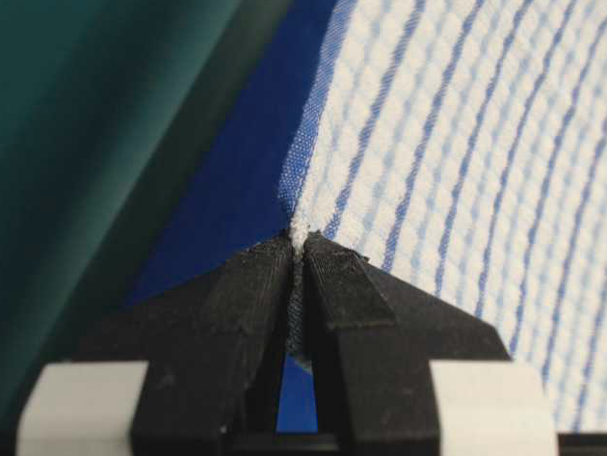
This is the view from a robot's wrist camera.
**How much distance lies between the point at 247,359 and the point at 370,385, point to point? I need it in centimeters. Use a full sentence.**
A string stretched from the point at 247,359 to the point at 370,385 would measure 1.9 centimeters.

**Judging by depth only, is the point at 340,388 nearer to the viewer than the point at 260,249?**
Yes

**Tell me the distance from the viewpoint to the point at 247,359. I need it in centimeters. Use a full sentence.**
Along the camera's viewing axis, the point at 247,359 is 9.2 centimeters out.

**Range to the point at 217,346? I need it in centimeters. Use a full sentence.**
In camera coordinates, the point at 217,346 has a depth of 9.1 centimeters.

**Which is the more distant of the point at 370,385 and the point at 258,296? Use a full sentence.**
Of the two, the point at 370,385 and the point at 258,296, the farther is the point at 258,296.

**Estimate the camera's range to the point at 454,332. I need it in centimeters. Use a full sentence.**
The range from the camera to the point at 454,332 is 9.1 centimeters.

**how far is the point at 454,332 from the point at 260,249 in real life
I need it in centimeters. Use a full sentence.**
The straight-line distance between the point at 260,249 and the point at 454,332 is 6.3 centimeters.

